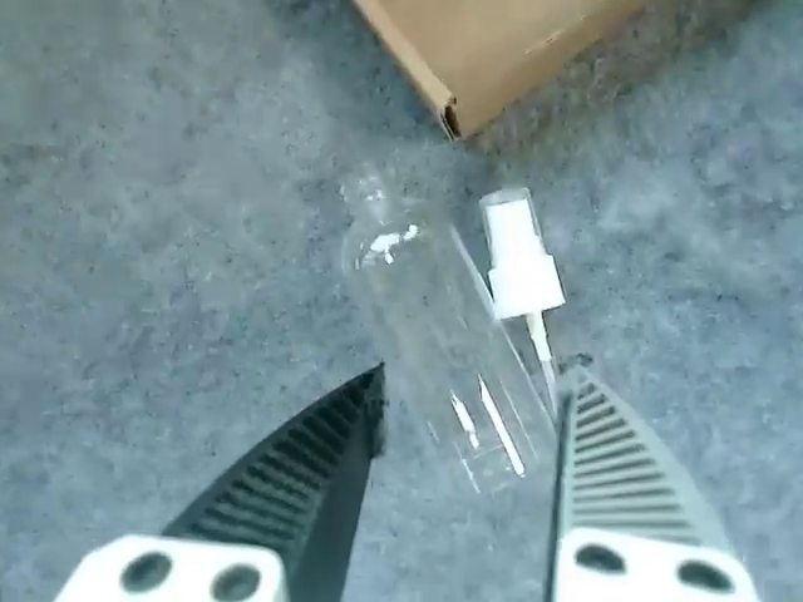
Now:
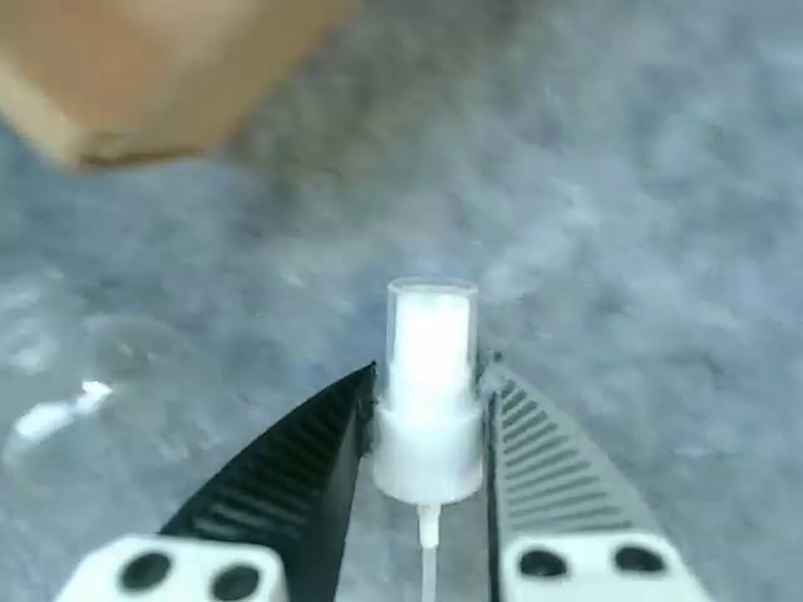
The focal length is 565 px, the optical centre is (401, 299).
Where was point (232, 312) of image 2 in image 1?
[440, 238]
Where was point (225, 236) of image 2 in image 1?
[448, 190]
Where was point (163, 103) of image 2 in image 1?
[478, 90]
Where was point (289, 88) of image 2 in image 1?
[507, 114]
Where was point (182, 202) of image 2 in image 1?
[429, 168]
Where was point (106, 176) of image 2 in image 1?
[389, 148]
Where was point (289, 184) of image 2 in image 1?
[494, 165]
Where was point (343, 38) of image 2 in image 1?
[542, 92]
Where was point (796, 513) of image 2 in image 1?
out of view
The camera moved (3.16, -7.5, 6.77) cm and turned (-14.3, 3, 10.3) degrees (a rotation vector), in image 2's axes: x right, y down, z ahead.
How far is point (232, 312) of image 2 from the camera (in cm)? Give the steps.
Match in image 1: (440, 238)
Lens distortion: small
With the camera's turn undone = (440, 238) rotated by (14.3, -3, -10.3) degrees = (386, 85)
Disparity in y = 85 − 312 = -227 px
Pixels from centre = 85 − 299 = -214 px
Depth = (focal length × move down − pixels from centre × move ahead) / disparity = (565 × (-7.5) − (-214) × 6.77) / (-227) = (-4237.5 − (-1448.78)) / (-227) = -2788.72 / (-227) = 12.3 cm
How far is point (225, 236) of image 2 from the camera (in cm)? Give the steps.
Match in image 1: (448, 190)
Lens distortion: small
With the camera's turn undone = (448, 190) rotated by (14.3, -3, -10.3) degrees = (386, 29)
Disparity in y = 29 − 236 = -207 px
Pixels from centre = 29 − 299 = -270 px
Depth = (focal length × move down − pixels from centre × move ahead) / disparity = (565 × (-7.5) − (-270) × 6.77) / (-207) = (-4237.5 − (-1827.9)) / (-207) = -2409.6 / (-207) = 11.6 cm
